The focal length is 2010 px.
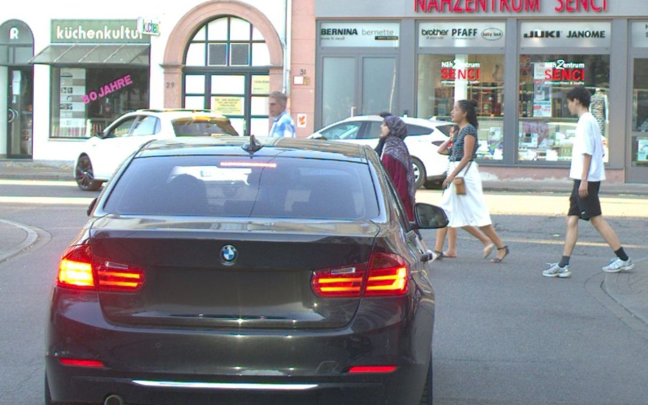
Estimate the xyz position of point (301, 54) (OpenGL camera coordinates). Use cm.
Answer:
(-52, 337, -4583)

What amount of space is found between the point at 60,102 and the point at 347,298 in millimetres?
40559

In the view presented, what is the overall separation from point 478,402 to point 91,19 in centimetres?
3807

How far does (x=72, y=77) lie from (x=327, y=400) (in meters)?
40.8

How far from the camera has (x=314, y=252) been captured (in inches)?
337

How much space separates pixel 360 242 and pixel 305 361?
0.57 m

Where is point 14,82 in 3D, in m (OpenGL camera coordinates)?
(-7.52, 2.89, -49.10)

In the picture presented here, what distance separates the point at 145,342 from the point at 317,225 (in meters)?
0.91

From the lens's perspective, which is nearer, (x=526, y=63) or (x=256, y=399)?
(x=256, y=399)

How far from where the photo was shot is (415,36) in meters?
44.9

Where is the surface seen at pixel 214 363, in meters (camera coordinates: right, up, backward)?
(-0.46, -0.67, -8.47)

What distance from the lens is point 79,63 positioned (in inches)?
1908

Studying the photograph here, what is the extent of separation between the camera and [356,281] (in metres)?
8.58

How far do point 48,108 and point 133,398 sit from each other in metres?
41.5

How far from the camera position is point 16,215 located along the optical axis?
29280 millimetres

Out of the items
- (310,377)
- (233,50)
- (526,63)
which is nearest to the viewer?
(310,377)

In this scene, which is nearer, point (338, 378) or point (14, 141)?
point (338, 378)

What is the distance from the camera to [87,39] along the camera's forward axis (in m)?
48.2

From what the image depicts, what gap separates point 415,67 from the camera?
4480 cm

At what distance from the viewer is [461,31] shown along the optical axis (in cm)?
4441

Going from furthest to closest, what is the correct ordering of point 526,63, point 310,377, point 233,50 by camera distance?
point 233,50 → point 526,63 → point 310,377

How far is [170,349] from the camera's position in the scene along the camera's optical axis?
8.52 meters
